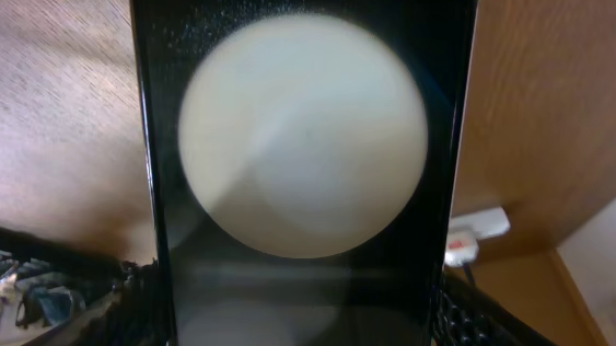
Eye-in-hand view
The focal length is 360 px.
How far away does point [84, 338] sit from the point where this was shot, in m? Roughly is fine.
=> About 0.06m.
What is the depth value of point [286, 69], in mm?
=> About 76mm.
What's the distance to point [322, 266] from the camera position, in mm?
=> About 91mm.
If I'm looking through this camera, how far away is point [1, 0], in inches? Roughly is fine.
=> About 6in.
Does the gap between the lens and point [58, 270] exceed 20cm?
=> Yes.
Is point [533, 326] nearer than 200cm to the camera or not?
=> Yes.
